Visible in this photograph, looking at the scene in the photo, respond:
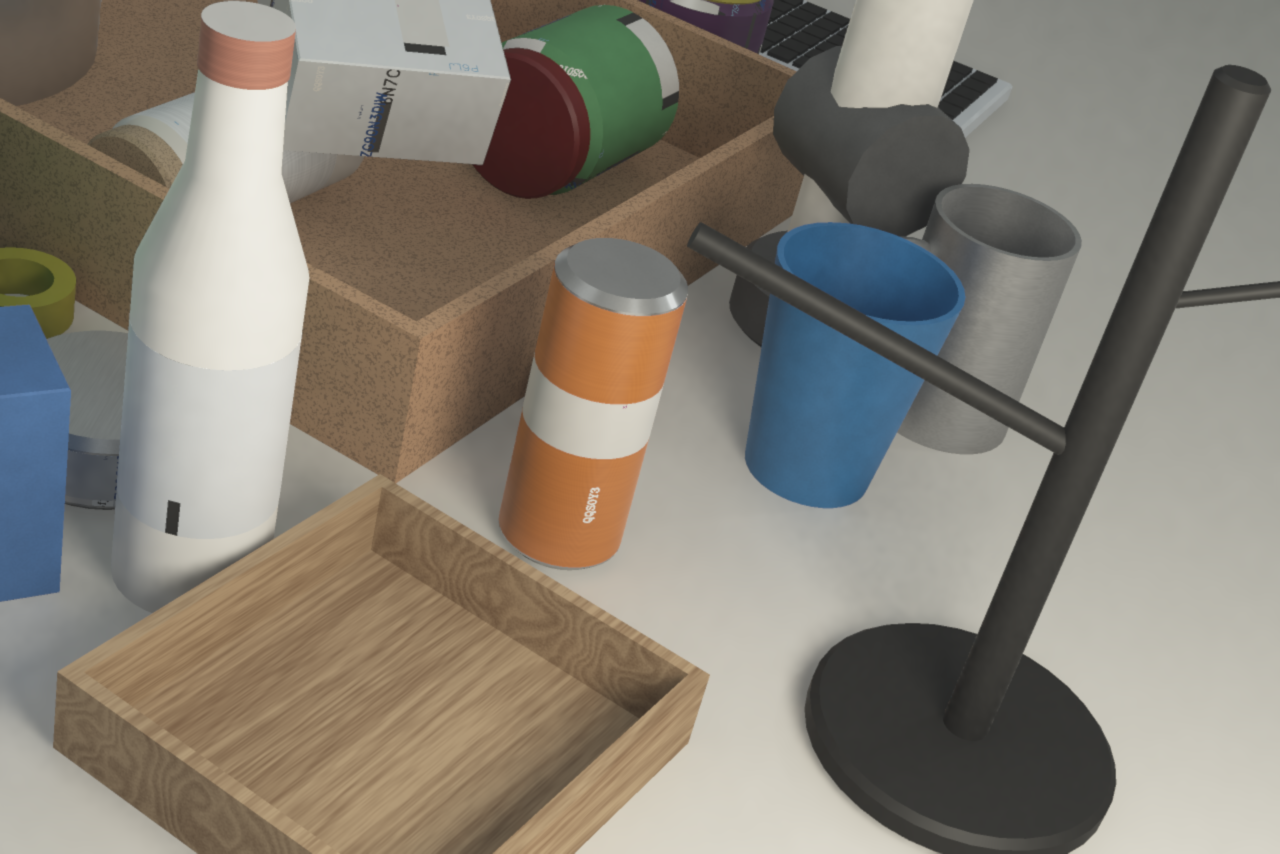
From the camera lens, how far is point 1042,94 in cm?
134.0

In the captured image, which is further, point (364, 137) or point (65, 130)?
point (65, 130)

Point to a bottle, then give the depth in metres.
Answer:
(213,326), 0.634 metres

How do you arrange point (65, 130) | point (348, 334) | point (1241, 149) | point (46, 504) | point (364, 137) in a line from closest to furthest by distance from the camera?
point (1241, 149)
point (46, 504)
point (348, 334)
point (364, 137)
point (65, 130)

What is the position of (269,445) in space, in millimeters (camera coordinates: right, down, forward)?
(-134, 7, 678)

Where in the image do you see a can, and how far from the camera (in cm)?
(591, 401), 72.8 cm

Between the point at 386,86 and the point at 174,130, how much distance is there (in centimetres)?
10.1

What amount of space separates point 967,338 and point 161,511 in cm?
39.4

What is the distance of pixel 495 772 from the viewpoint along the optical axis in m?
0.67

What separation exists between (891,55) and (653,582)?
0.919 ft

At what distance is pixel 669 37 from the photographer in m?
1.10

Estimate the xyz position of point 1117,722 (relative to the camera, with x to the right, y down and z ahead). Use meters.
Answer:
(0.198, 0.123, 0.778)

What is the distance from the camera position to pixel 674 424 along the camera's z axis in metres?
0.89

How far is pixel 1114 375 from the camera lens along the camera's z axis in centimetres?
63.3

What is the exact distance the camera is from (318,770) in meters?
0.66

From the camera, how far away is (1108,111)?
134.0 cm

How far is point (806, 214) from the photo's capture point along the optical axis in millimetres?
939

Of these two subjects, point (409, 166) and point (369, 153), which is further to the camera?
point (409, 166)

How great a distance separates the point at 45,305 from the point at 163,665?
8.99 inches
